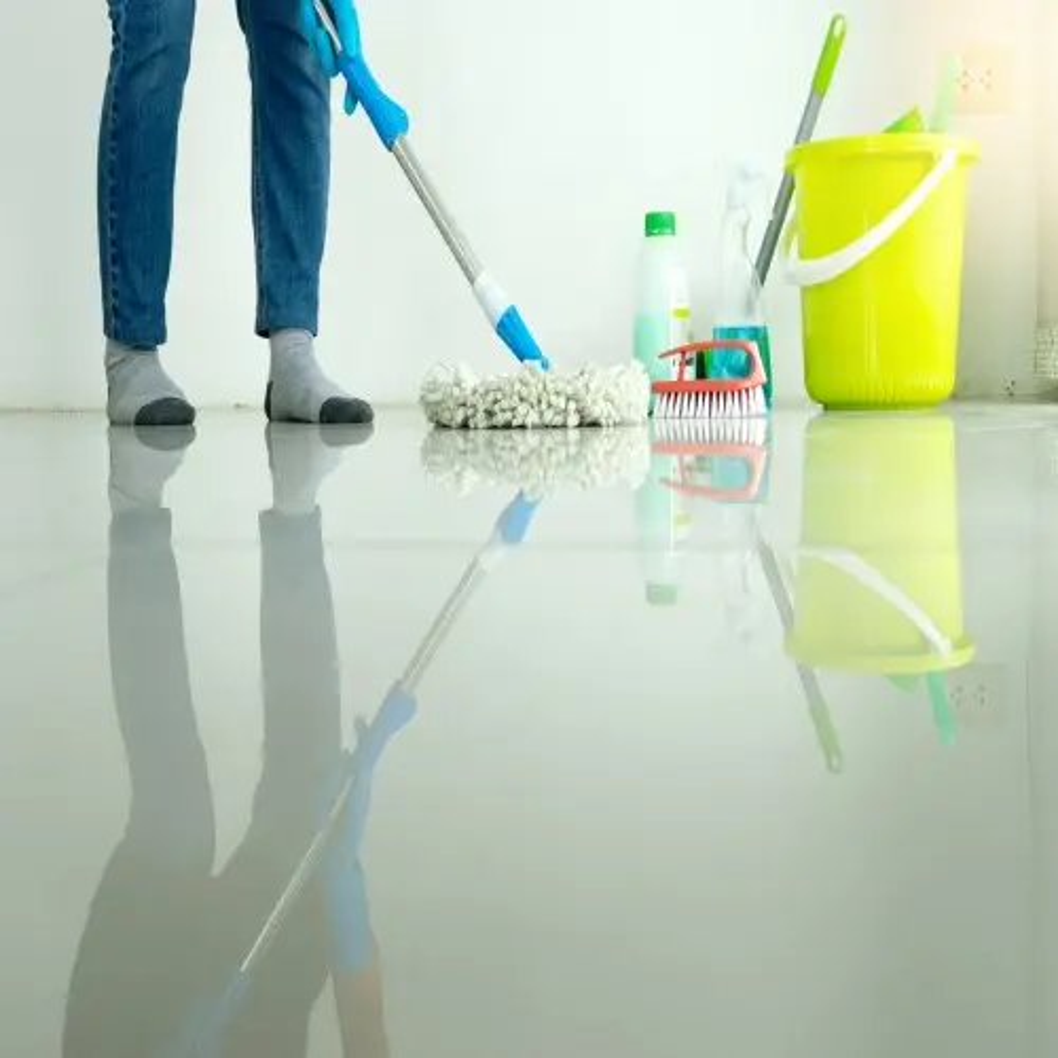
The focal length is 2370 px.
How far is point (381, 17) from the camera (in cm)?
296.6
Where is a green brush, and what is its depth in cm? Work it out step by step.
Position in the image: (803, 138)
Opposite edges: (760, 284), (843, 15)
Apparent size = √((843 - 760)² + (284 - 15)²) = 282 px
True size ≈ 31.9 cm
Distance = focal length × true size / apparent size = 2370 × 31.9 / 282 = 268.1 cm
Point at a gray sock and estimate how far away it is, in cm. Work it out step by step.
Position in the image: (307, 386)
Opposite edges: (269, 343), (365, 424)
Apparent size = √((365 - 269)² + (424 - 343)²) = 126 px
True size ≈ 12.3 cm
Distance = focal length × true size / apparent size = 2370 × 12.3 / 126 = 231.4 cm
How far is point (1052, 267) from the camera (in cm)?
286.6
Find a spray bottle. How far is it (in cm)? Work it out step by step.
Position in the image: (741, 282)
Opposite edges: (737, 168), (769, 407)
Apparent size = √((769 - 737)² + (407 - 168)²) = 241 px
True size ≈ 28.4 cm
Distance = focal length × true size / apparent size = 2370 × 28.4 / 241 = 279.3 cm
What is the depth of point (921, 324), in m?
2.650
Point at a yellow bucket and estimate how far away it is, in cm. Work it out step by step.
Position in the image: (881, 267)
Opposite edges: (874, 407), (885, 136)
Apparent size = √((885 - 874)² + (407 - 136)²) = 271 px
True size ≈ 30.2 cm
Distance = focal length × true size / apparent size = 2370 × 30.2 / 271 = 264.1 cm
